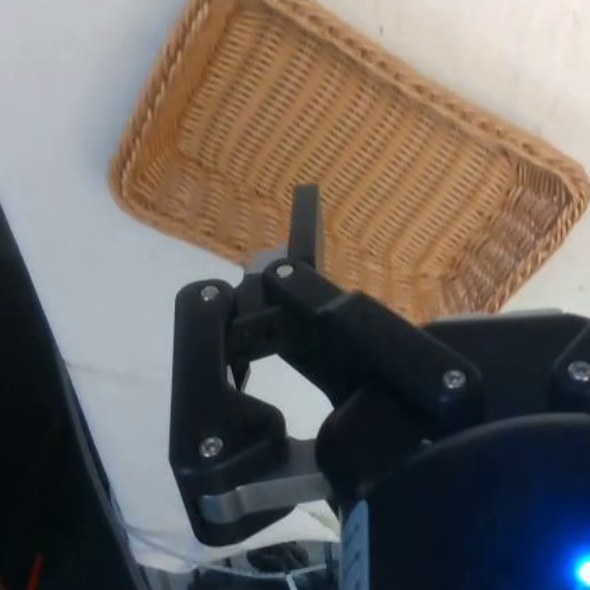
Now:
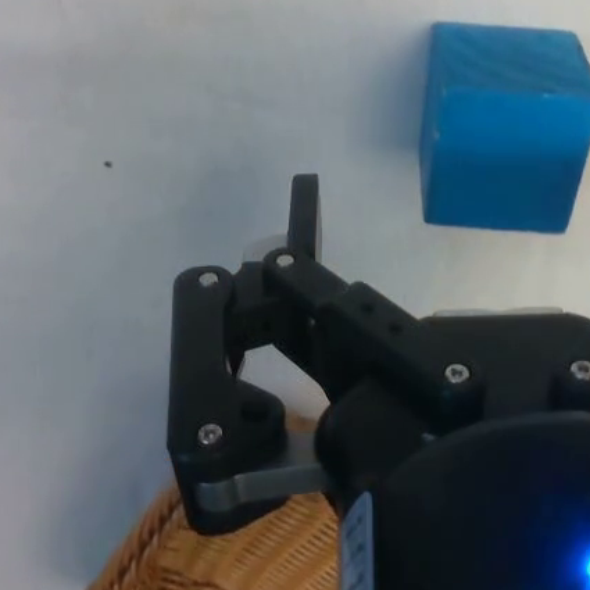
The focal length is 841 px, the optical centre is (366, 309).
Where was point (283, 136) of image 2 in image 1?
out of view
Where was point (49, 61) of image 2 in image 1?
out of view
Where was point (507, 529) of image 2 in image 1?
on the gripper
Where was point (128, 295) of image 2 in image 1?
out of view
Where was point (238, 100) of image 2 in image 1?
out of view
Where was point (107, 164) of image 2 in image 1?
out of view
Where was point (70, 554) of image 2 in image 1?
[107, 156]
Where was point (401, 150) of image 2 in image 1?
out of view
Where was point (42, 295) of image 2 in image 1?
out of view
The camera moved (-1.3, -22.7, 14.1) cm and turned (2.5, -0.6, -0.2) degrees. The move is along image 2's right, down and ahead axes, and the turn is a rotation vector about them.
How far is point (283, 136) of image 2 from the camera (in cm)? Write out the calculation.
In image 1: out of view, so can't triangulate
Depth by eye: about 31.6 cm
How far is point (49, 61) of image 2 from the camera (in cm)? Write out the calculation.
In image 1: out of view, so can't triangulate
Depth by eye: about 29.8 cm
